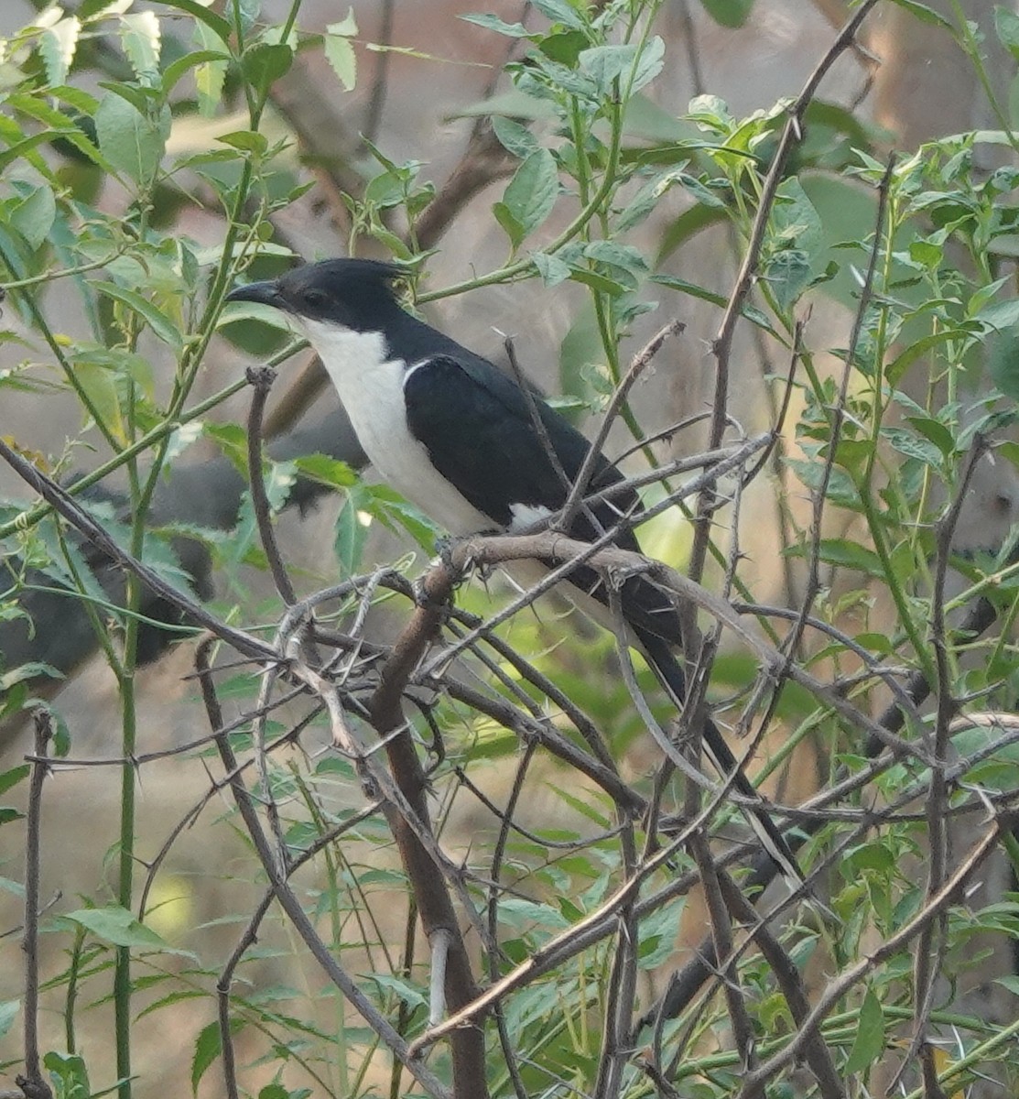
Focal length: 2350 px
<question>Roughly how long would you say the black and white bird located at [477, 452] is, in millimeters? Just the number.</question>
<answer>300</answer>
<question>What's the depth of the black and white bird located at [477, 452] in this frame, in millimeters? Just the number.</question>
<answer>887</answer>
